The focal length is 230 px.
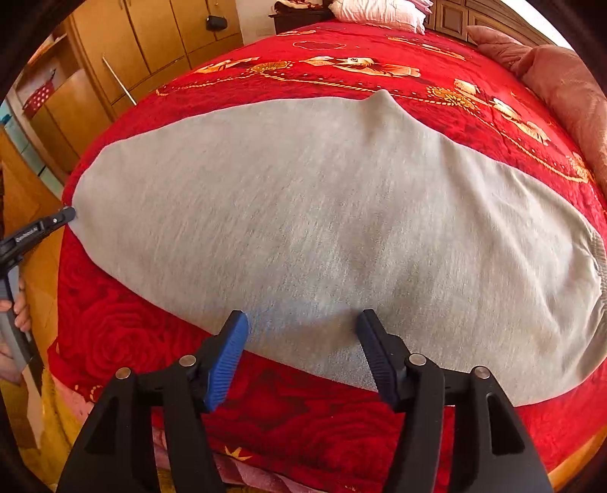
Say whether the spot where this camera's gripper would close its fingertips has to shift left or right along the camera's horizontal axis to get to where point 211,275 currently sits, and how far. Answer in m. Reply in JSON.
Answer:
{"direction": "left", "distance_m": 0.056}

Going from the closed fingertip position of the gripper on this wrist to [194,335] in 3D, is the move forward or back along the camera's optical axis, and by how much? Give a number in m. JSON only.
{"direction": "forward", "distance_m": 0.022}

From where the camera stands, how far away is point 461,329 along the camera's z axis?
0.318 ft

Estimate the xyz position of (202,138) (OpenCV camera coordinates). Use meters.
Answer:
(-0.093, -0.106, 0.179)

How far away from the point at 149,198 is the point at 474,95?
0.466 metres

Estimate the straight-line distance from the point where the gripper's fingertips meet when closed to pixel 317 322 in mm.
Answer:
19

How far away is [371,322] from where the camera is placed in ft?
0.321

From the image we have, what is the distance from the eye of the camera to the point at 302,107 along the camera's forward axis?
17.2cm

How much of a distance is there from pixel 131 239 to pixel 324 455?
216 mm

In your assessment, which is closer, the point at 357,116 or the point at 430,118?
the point at 357,116

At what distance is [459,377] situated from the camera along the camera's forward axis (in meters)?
0.064

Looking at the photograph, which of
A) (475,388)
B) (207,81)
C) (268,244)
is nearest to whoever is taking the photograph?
(475,388)

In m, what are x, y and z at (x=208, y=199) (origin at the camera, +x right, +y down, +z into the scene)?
(-0.067, -0.038, 0.149)

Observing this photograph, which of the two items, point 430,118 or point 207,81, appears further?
point 207,81

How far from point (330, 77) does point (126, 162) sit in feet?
0.900

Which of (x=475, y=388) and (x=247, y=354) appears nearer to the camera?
(x=475, y=388)

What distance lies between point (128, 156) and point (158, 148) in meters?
0.057

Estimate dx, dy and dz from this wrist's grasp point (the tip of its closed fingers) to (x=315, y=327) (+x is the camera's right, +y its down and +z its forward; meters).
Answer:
(0.004, -0.001, -0.019)

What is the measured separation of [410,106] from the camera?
19.6 centimetres

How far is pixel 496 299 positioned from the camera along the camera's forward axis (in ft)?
0.319

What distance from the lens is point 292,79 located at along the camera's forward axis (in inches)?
9.76

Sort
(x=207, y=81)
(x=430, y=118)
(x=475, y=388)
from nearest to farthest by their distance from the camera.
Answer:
(x=475, y=388) < (x=430, y=118) < (x=207, y=81)

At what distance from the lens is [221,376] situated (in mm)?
76

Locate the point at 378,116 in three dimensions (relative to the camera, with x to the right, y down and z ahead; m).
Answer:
(0.058, -0.109, 0.154)

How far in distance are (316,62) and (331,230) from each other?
35.1 cm

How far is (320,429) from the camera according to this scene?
122 mm

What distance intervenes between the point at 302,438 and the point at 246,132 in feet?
0.776
